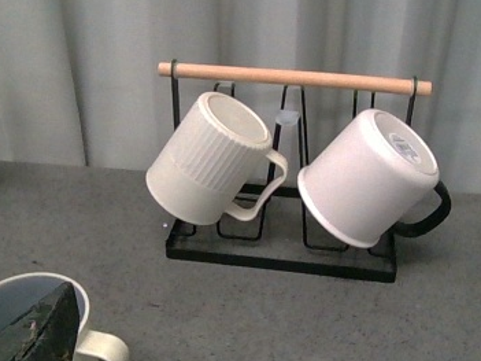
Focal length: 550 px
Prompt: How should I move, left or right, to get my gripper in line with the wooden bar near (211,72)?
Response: The side of the gripper that the wooden bar near (211,72) is on is the left.

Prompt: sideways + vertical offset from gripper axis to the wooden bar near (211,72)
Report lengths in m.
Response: To line the gripper up with the wooden bar near (211,72) in its own frame, it should move 0.043m to the left and 0.103m down.

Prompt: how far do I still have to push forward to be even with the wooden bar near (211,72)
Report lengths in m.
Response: Along the tool axis, the wooden bar near (211,72) sits beyond the tool tip by 0.412m.

